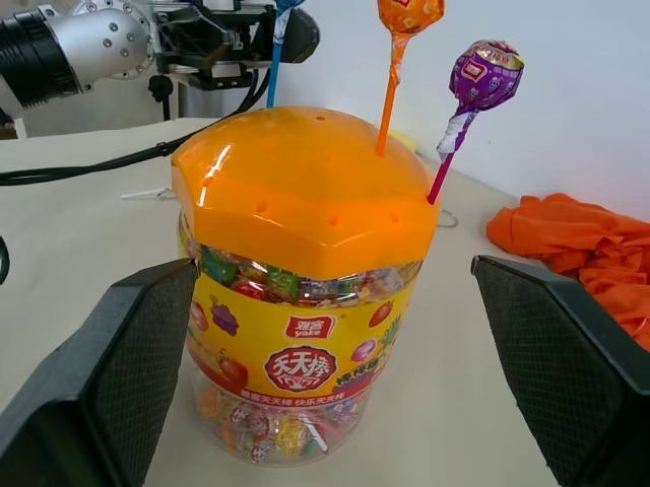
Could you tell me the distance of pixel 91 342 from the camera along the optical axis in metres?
0.062

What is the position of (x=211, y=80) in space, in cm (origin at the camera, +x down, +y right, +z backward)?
(-11.0, -7.3, -27.3)

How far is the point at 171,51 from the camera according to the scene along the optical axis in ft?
0.836

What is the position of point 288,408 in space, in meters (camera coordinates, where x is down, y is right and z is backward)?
(0.090, -0.016, -0.213)

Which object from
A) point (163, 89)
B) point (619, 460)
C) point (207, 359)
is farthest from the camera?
point (163, 89)

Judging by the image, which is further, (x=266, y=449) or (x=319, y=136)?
(x=266, y=449)

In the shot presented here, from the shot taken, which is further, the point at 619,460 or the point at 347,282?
the point at 347,282

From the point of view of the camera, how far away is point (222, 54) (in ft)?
0.837

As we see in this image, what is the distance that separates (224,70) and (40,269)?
273 millimetres

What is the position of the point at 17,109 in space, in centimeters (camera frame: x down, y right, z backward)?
(-9.1, -20.7, -27.5)

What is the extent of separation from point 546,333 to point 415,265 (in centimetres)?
12.3

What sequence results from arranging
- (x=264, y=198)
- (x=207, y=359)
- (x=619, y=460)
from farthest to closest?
(x=207, y=359), (x=264, y=198), (x=619, y=460)

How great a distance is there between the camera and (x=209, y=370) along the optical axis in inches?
8.74

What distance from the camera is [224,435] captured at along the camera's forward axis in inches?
10.35

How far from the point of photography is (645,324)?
40.2cm

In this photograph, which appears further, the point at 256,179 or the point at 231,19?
the point at 231,19

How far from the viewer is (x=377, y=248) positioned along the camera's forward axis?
17.0 cm

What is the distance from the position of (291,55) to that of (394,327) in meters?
0.177

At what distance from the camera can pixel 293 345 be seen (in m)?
0.184

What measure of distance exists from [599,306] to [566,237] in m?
0.499

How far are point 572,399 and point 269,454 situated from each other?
9.22 inches

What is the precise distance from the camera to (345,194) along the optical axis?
167 mm

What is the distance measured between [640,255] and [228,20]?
1.721ft
